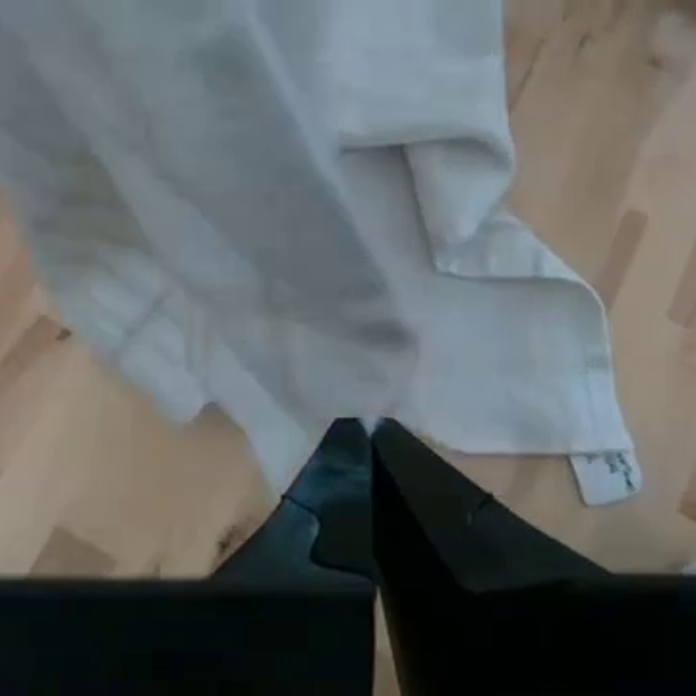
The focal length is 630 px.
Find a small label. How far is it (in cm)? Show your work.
Position in the image: (606, 472)
Opposite edges: (576, 481), (639, 475)
Apparent size = √((639 - 576)² + (481 - 475)²) = 63 px
True size ≈ 3.6 cm
Distance = focal length · true size / apparent size = 630 · 3.6 / 63 = 36.0 cm
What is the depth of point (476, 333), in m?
0.38
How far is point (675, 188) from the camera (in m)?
0.39
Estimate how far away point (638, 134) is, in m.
0.40
